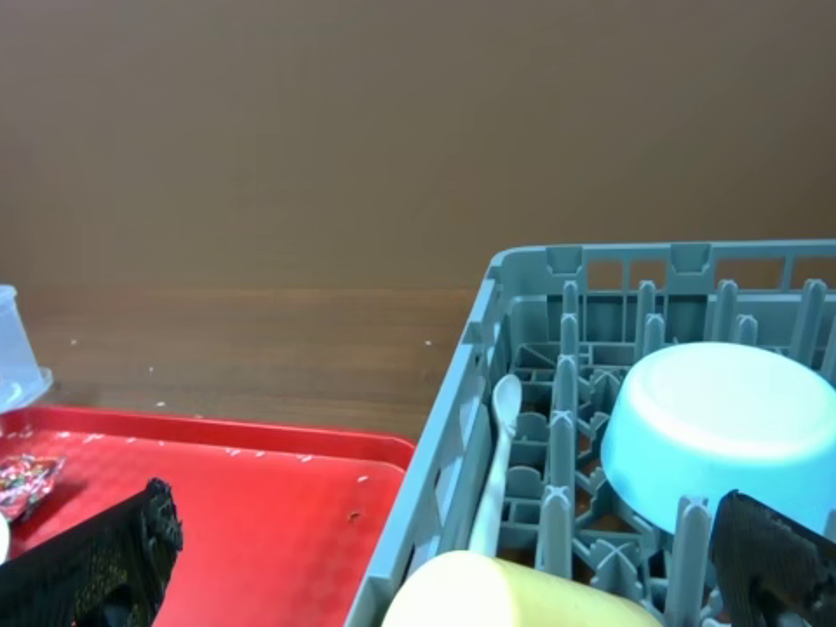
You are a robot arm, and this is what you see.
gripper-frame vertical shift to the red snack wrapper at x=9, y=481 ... 0.187 m down
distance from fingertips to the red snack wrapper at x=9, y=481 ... 0.409 m
